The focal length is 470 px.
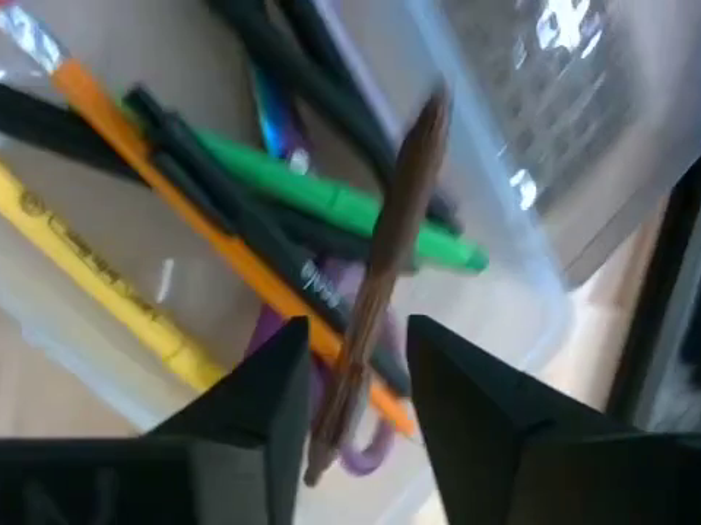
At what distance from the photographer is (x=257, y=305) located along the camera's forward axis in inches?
6.72

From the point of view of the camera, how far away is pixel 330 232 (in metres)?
0.155

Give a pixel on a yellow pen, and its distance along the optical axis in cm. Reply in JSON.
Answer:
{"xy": [73, 242], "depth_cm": 13.0}

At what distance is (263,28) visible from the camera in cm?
14.0

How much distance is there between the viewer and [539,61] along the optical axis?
0.698 feet

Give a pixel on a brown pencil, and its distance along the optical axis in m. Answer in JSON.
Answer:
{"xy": [383, 250], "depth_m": 0.110}

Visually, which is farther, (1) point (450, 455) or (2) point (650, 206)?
(2) point (650, 206)

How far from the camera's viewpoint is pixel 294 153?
0.151 m

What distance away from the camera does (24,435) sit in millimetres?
142

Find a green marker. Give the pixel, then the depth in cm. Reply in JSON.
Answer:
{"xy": [341, 197], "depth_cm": 15.1}

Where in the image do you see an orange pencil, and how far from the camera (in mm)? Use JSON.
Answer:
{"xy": [151, 161], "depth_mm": 125}

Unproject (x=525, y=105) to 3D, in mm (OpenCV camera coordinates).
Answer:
(77, -69, 214)

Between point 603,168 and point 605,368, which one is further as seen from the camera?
point 605,368

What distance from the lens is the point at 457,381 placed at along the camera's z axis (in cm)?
8.0

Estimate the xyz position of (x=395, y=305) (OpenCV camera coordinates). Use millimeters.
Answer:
(18, 18, 201)

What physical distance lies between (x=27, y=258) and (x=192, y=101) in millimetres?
67

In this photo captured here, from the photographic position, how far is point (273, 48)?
0.143m

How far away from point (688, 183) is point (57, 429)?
34.7cm

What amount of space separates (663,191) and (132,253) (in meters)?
0.292

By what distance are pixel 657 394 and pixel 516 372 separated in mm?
278

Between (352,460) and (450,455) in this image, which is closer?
(450,455)
